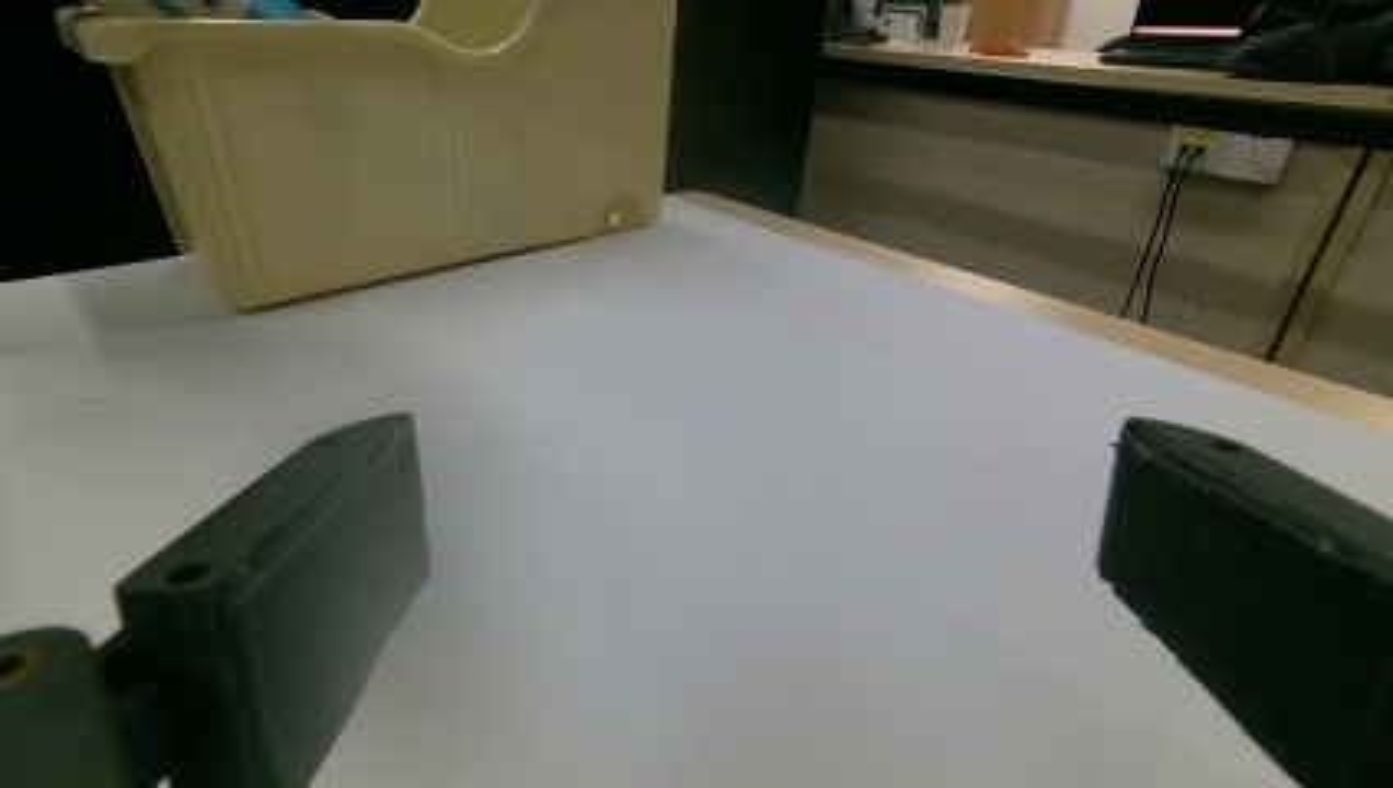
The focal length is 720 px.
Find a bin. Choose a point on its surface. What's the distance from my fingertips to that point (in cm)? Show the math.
Where the fingertips would meet: pixel (751, 435), depth ≈ 11.2 cm
Bin: pixel (395, 149), depth ≈ 42.8 cm
Ahead = object depth − fingertip depth = 42.8 − 11.2 = 31.6 cm
Right of the fingertips ≈ -18.9 cm
Down from the fingertips ≈ -15.3 cm
Total distance = √(ahead² + right² + down²) = √(31.6² + (-18.9)² + (-15.3)²) = 39.9 cm
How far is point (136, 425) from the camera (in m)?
0.320
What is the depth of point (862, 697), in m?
0.204
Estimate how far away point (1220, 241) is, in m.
1.269
